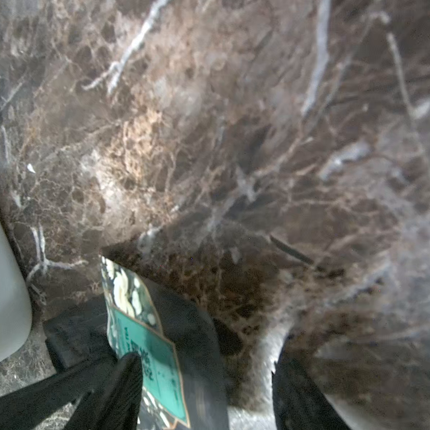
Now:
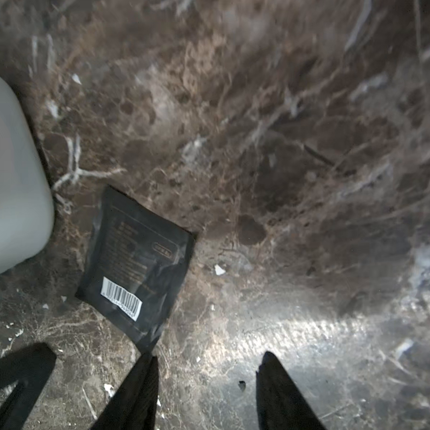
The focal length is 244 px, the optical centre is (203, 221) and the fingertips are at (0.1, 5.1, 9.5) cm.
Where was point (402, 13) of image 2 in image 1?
[374, 59]
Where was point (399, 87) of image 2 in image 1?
[387, 158]
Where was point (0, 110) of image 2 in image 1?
out of view
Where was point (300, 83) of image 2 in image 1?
[253, 160]
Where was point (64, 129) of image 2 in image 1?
[28, 218]
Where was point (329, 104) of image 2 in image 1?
[293, 185]
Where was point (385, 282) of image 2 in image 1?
[411, 425]
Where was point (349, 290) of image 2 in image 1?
[361, 428]
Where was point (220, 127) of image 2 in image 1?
[171, 216]
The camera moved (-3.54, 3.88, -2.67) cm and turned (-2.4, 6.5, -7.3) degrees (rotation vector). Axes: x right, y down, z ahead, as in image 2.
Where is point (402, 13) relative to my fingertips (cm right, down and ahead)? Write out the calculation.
In image 1: (374, 59)
Lens distortion: small, but non-square pixels can throw off triangulation
Depth by eye ≈ 9.8 cm
Right of the camera ≈ 8.0 cm
Down from the camera ≈ -7.8 cm
From the fingertips = (right, down, depth) − fingertips = (8.0, -7.8, 9.8) − (0.1, 5.1, 9.5) = (7.9, -12.9, 0.3) cm
Between the fingers? no
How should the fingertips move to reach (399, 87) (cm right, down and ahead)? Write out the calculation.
In image 1: (387, 158)
Lens distortion: small
With the camera's turn undone = (387, 158) rotated by (2.4, -6.5, 7.3) degrees = (355, 173)
Parallax in y = 173 − 87 = 86 px
Pixels from centre = 173 − 221 = -48 px
Depth = (focal length × move down − pixels from centre × move ahead) / parallax = (244 × 3.88 − (-48) × (-2.67)) / 86 = (946.72 − 128.16) / 86 = 818.56 / 86 = 9.5 cm
Right of the camera ≈ 7.7 cm
Down from the camera ≈ -4.9 cm
From the fingertips = (right, down, depth) − fingertips = (7.7, -4.9, 9.5) − (0.1, 5.1, 9.5) = (7.6, -10.0, 0.0) cm
Between the fingers? no
